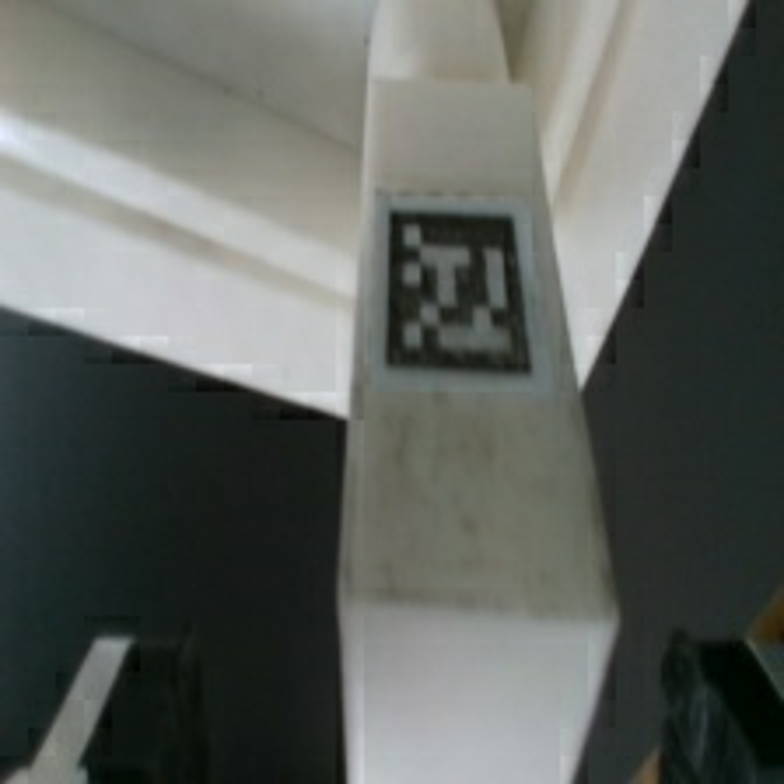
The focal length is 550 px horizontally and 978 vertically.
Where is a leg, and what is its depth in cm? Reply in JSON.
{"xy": [463, 456], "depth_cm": 6.9}
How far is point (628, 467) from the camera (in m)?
0.205
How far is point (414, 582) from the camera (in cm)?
6.2
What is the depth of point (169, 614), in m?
0.236
